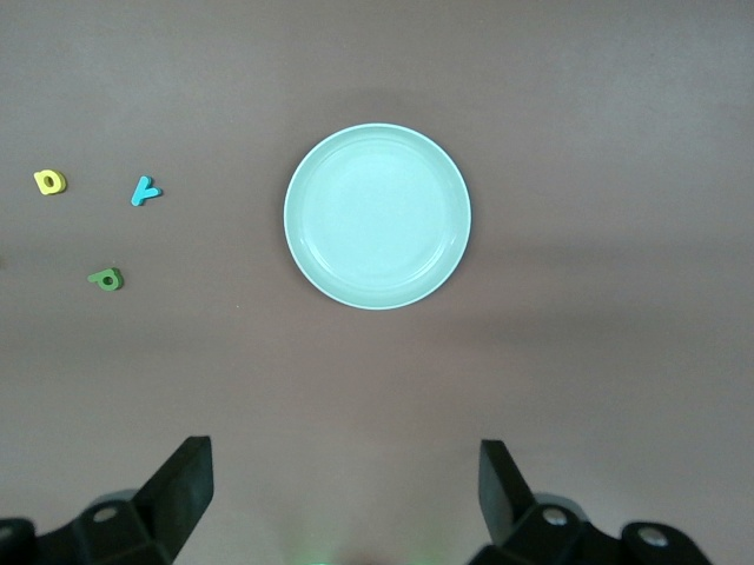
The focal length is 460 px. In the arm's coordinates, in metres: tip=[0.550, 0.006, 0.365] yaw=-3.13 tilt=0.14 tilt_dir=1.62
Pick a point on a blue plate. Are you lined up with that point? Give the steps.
Blue plate: at (378, 212)
Going straight down, the gripper lands at: (365, 255)
Gap right in the image ≈ 0.016 m
Gap up in the image ≈ 0.048 m
Image right, in the arm's axes = (cos(yaw), sin(yaw)) = (cos(-3.13), sin(-3.13)) = (-1.000, -0.012)
Image up, in the arm's axes = (-sin(yaw), cos(yaw)) = (0.012, -1.000)
Move = gap right · image right + gap up · image up = 0.016 · (-1.000, -0.012) + 0.048 · (0.012, -1.000) = (-0.015, -0.048) m
New position = tip + move = (0.550, 0.006) + (-0.015, -0.048) = (0.535, -0.042) m
Length of the move = √((-0.015)² + (-0.048)²) = 0.050 m
Lined up (within 0.02 m)? 0.050 ≥ 0.02, so no
